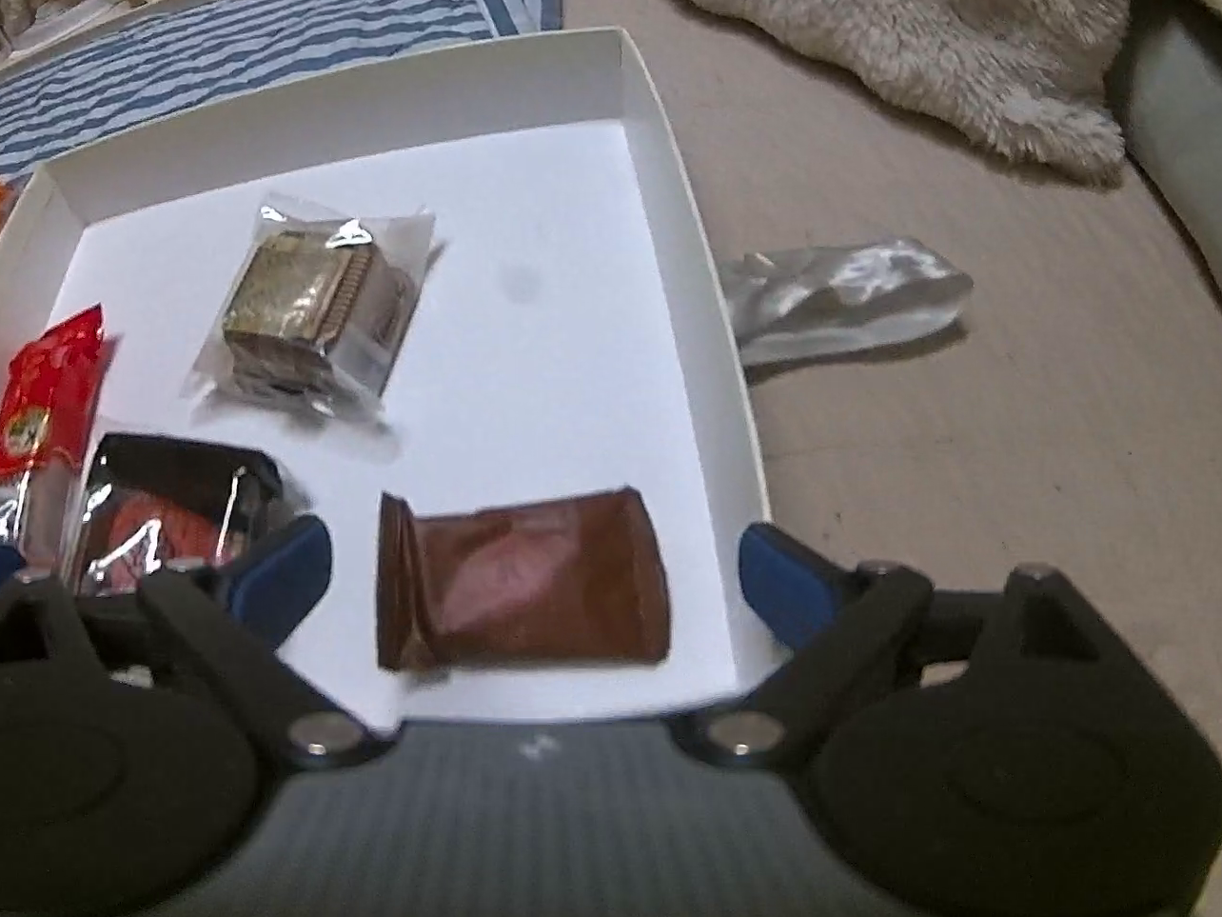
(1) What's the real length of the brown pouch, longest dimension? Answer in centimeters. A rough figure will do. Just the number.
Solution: 9
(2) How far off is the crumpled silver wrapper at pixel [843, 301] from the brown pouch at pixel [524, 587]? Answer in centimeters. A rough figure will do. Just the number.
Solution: 17
